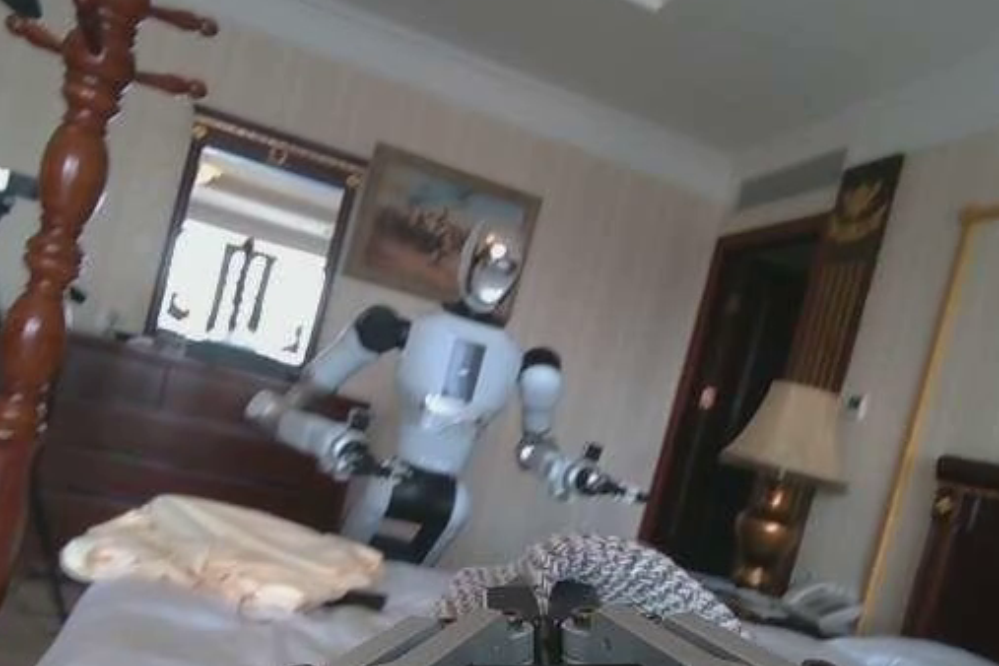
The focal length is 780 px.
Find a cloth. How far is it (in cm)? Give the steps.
Position in the image: (263, 562)
Endpoints: (91, 528), (359, 587)
Size in pixels = √((359 - 91)² + (587 - 528)²) = 274 px
Physical size ≈ 46.4 cm
Depth = focal length · physical size / size in pixels = 780 · 46.4 / 274 = 132.1 cm
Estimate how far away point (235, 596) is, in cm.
119.3
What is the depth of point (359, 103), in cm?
346.3
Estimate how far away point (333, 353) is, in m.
1.859
